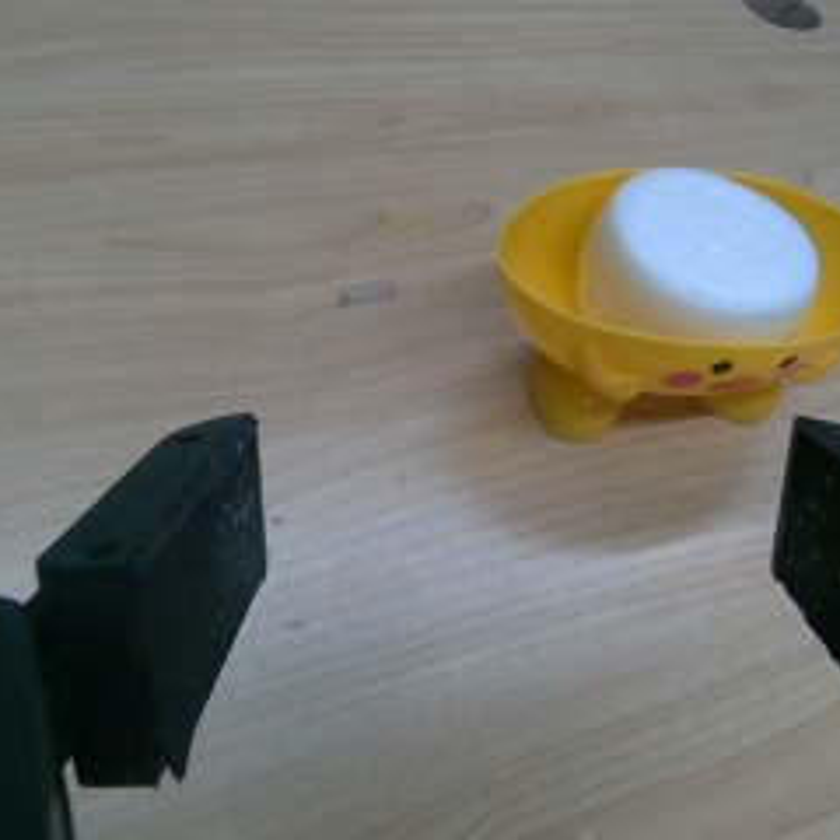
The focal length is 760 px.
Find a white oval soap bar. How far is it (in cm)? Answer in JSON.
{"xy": [698, 250], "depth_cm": 20.8}
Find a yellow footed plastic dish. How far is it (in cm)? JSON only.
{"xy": [544, 264], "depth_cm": 23.0}
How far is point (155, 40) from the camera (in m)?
0.339
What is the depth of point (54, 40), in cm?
32.7
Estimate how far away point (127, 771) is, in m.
0.069
